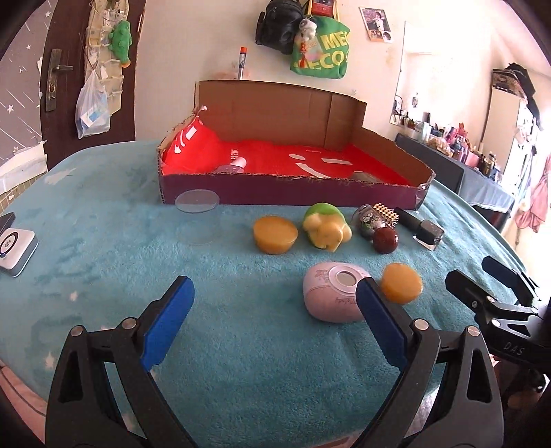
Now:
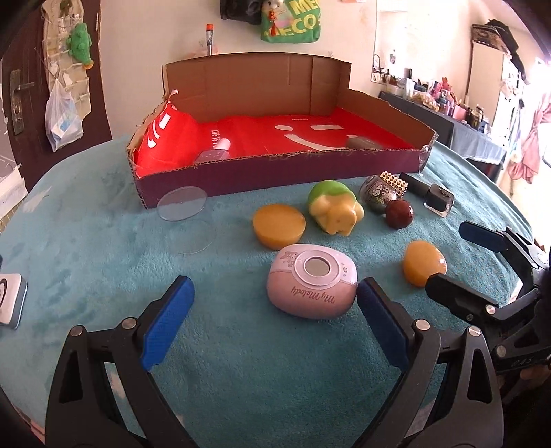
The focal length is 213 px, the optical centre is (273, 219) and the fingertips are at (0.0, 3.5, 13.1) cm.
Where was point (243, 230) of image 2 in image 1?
[244, 234]
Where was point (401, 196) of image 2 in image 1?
[390, 226]
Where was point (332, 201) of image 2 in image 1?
[323, 219]
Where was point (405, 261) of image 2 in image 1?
[383, 280]
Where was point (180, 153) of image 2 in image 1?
[201, 163]
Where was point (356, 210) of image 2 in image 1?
[344, 230]
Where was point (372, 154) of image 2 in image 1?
[368, 186]
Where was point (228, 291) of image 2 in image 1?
[223, 278]
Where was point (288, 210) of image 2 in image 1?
[285, 222]
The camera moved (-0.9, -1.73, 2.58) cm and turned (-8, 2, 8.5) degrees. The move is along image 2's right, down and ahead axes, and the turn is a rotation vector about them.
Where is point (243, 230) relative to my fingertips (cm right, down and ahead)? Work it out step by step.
Same point in image 1: (244, 234)
Lens distortion: small
With the camera's turn undone = (244, 234) rotated by (8, -2, -8.5) degrees = (237, 209)
Disparity in y = 209 - 230 = -21 px
Pixels from centre = 209 - 219 = -10 px
Depth = (focal length * move down - pixels from centre * move ahead) / disparity = (213 * (-1.73) - (-10) * 2.58) / (-21) = (-368.49 - (-25.8)) / (-21) = -342.69 / (-21) = 16.3 cm
Right of the camera = (x - centre x) * depth / focal length = (243 - 273) * 16.3 / 213 = -2.3 cm
Down from the camera = (y - centre y) * depth / focal length = (230 - 219) * 16.3 / 213 = 0.8 cm
Offset = (right, down, depth) - fingertips = (-2.3, 0.8, 16.3) - (0.0, 3.5, 13.1) = (-2.3, -2.7, 3.2) cm
Would the fingertips close on that exact spot? no
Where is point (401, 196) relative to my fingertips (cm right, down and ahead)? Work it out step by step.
Same point in image 1: (390, 226)
Lens distortion: too large to triangulate
Depth by eye: about 18.7 cm
Right of the camera: about 12.9 cm
Down from the camera: about -2.4 cm
Offset = (right, down, depth) - fingertips = (12.9, -2.4, 18.7) - (0.0, 3.5, 13.1) = (12.9, -5.9, 5.6) cm
Would the fingertips close on that exact spot? no
